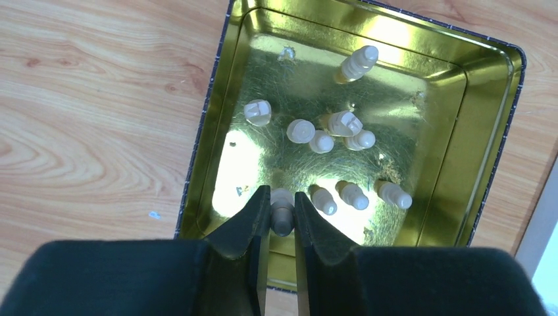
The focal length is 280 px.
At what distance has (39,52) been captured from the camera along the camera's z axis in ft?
0.65

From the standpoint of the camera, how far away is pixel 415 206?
21.9cm

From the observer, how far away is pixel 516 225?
22.6 cm

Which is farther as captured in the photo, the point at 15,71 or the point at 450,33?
the point at 15,71

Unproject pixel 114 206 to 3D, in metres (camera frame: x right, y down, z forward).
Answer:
(-0.127, 0.034, 0.211)

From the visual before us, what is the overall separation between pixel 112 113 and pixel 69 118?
31 millimetres

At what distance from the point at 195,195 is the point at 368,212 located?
0.13m

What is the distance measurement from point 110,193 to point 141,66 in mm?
96

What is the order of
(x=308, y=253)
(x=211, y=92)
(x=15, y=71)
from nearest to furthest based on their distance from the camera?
(x=308, y=253), (x=211, y=92), (x=15, y=71)

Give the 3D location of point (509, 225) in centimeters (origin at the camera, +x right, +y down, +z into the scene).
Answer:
(18.1, 5.2, 22.6)

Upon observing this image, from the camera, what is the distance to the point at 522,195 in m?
0.22

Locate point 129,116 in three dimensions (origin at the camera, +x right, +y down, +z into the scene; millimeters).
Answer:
(-112, -32, 204)

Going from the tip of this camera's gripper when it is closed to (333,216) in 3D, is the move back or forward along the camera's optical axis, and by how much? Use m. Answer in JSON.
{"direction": "forward", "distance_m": 0.069}

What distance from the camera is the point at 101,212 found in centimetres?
21.1

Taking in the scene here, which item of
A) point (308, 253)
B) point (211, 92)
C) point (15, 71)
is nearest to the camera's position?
point (308, 253)

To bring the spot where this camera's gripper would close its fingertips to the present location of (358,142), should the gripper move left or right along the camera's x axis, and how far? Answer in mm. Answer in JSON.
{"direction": "right", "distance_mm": 51}

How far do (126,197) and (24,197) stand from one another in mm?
75

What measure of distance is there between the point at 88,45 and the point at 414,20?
21.5 cm

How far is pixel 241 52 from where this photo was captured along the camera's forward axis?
20.0 centimetres

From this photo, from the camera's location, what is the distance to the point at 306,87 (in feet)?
0.68

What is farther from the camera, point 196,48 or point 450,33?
point 196,48

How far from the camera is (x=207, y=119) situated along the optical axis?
6.50 inches

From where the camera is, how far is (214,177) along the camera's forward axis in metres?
0.21

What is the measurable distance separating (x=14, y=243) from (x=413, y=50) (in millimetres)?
328

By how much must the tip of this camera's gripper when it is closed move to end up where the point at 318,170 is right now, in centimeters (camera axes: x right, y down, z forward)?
(2.6, -1.1, 6.5)

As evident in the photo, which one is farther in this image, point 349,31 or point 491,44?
point 349,31

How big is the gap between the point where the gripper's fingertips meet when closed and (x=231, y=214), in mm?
80
